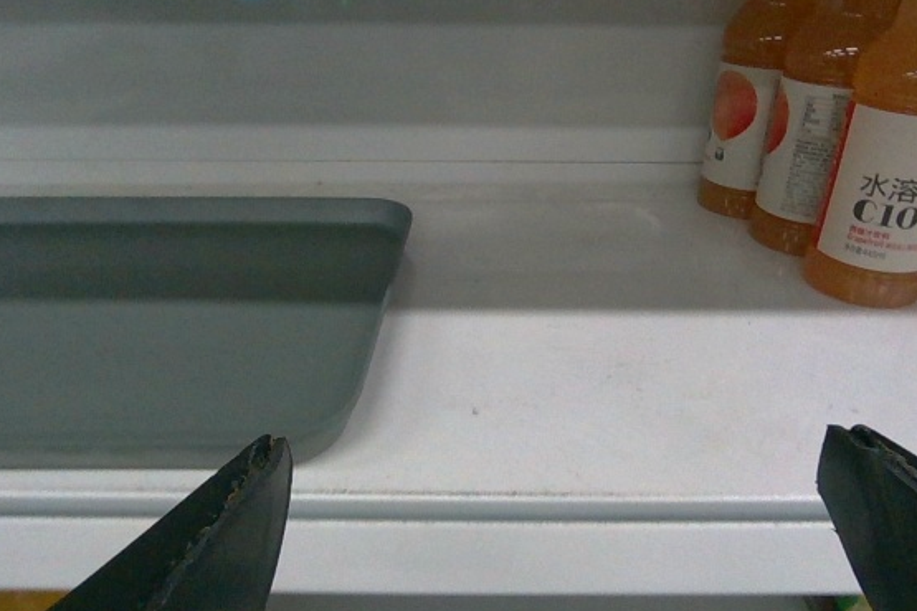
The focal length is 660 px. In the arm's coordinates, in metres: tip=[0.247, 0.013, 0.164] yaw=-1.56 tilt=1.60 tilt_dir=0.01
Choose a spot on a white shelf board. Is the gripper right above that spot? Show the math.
White shelf board: at (605, 388)
Going straight down, the gripper lands: below the picture
Offset right in the picture ≈ 0.041 m
Offset up in the picture ≈ 0.171 m
Picture right, in the arm's axes = (cos(yaw), sin(yaw)) = (cos(-1.56), sin(-1.56)) = (0.011, -1.000)
Picture up, in the arm's axes = (-sin(yaw), cos(yaw)) = (1.000, 0.011)
Move = offset right × picture right + offset up × picture up = 0.041 × (0.011, -1.000) + 0.171 × (1.000, 0.011) = (0.171, -0.039) m
Goal = tip + move = (0.247, 0.013) + (0.171, -0.039) = (0.418, -0.026) m
Distance to move = √(0.171² + (-0.039)²) = 0.175 m
Lined up (within 0.02 m)? 0.175 ≥ 0.02, so no
